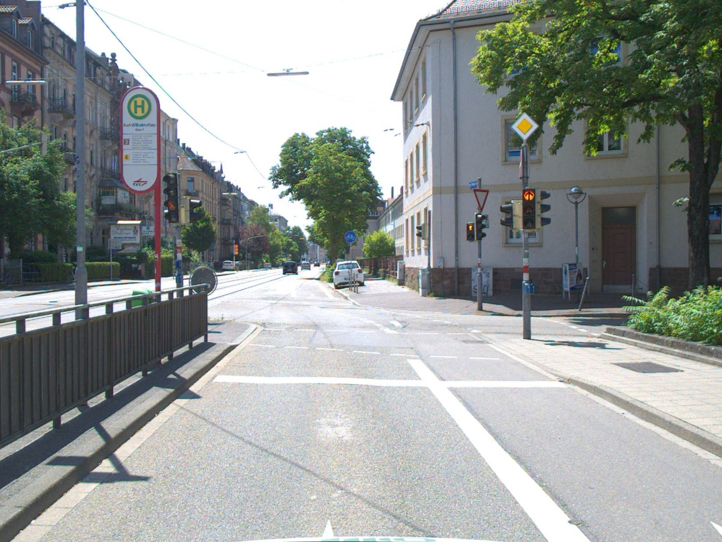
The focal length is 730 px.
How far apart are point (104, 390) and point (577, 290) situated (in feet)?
66.2

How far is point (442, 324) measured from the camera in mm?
18753

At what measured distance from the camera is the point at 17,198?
3888 centimetres

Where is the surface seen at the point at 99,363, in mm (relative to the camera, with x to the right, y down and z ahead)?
(-2560, 865, 7051)

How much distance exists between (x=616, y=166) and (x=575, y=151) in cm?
160

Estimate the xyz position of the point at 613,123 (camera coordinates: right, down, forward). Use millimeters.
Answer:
(7893, -4414, 23067)

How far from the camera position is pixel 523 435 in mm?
6722

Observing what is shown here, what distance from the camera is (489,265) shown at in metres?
28.4

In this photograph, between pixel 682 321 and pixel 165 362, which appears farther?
pixel 682 321

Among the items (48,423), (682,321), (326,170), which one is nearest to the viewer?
(48,423)

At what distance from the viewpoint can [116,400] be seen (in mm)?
7422

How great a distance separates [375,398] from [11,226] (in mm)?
36943

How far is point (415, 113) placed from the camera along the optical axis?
33.7 metres

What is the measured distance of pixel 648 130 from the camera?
22.4 m

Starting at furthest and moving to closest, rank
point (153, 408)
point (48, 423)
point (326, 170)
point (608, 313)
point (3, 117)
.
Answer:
point (326, 170)
point (3, 117)
point (608, 313)
point (153, 408)
point (48, 423)

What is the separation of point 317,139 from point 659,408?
62475 millimetres

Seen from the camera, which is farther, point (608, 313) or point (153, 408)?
point (608, 313)

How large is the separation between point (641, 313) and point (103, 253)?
57.6 meters

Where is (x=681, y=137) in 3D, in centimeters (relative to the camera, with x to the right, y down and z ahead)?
(1110, -439, 2554)

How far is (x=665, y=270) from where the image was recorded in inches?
1017

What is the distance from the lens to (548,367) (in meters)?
11.4

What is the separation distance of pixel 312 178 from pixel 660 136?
35.1 meters

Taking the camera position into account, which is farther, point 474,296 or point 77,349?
point 474,296
